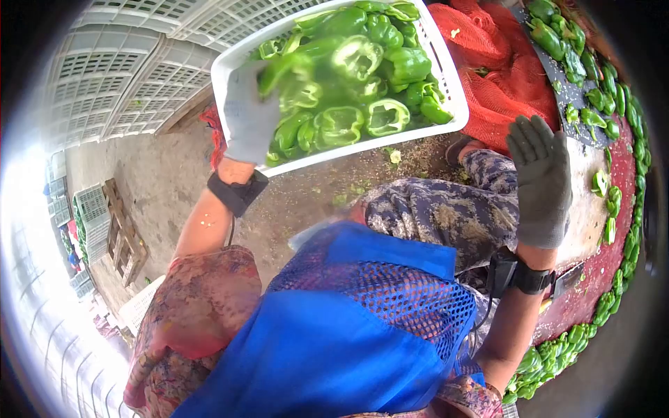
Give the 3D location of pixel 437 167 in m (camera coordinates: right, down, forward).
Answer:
(0.334, -0.169, 0.618)

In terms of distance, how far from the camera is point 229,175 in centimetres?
26.4

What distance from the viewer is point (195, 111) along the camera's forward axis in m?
0.599

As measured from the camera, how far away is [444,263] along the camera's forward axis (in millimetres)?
222

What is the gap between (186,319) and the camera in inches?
4.48

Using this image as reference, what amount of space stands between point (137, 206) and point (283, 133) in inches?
48.68

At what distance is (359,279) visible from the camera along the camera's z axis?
0.217 metres

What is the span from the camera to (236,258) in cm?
24.1

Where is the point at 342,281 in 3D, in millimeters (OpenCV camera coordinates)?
(11, 65, 225)

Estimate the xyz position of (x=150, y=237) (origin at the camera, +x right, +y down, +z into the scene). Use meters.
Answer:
(-1.159, 0.110, 0.996)

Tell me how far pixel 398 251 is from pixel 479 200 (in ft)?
0.531

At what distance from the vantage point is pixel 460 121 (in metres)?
0.344

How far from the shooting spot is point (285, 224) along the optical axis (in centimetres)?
78.3

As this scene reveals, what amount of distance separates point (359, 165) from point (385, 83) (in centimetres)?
32.7

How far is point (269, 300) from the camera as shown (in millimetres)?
173

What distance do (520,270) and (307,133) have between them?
0.428 metres

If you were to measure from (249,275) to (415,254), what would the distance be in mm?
188
